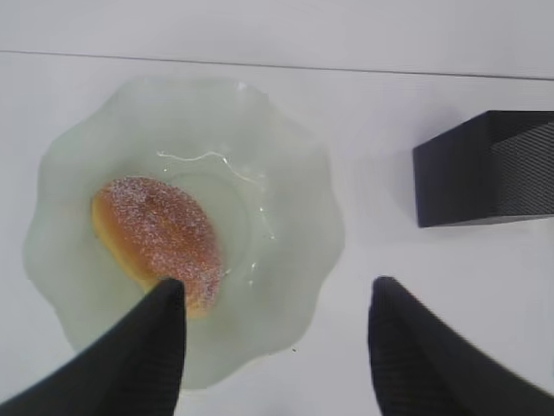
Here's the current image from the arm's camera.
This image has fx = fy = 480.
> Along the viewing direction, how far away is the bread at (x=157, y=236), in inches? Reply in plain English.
In camera coordinates, the bread at (x=157, y=236) has a depth of 12.3 inches.
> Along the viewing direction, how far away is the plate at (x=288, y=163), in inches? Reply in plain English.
In camera coordinates, the plate at (x=288, y=163) has a depth of 14.6 inches.
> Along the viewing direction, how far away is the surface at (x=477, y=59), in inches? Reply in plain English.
In camera coordinates, the surface at (x=477, y=59) has a depth of 17.6 inches.
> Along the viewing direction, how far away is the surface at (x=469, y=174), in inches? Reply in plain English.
In camera coordinates, the surface at (x=469, y=174) has a depth of 13.3 inches.
